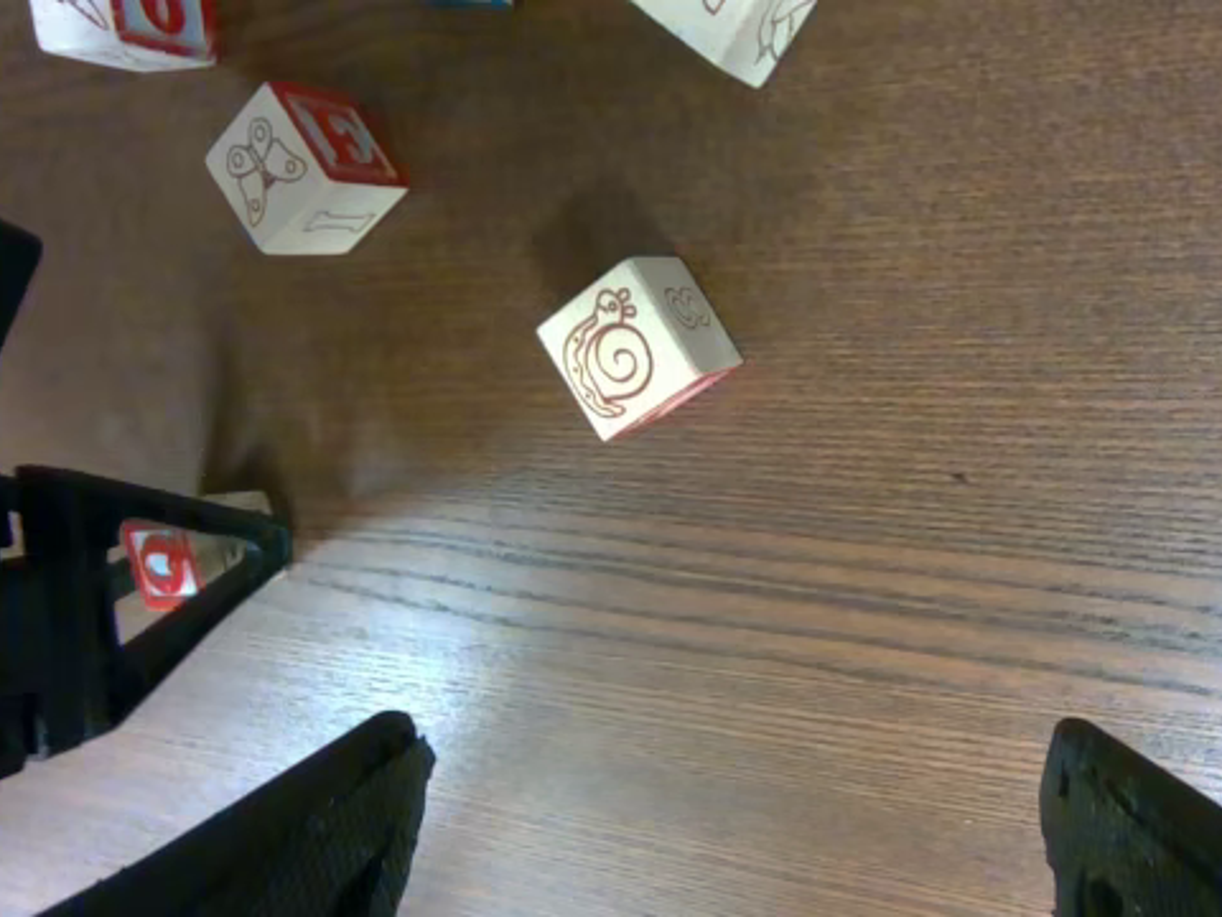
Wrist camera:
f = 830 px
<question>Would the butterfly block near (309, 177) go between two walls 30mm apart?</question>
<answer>No</answer>
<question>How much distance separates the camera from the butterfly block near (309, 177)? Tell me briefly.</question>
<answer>I'd say 203mm.</answer>
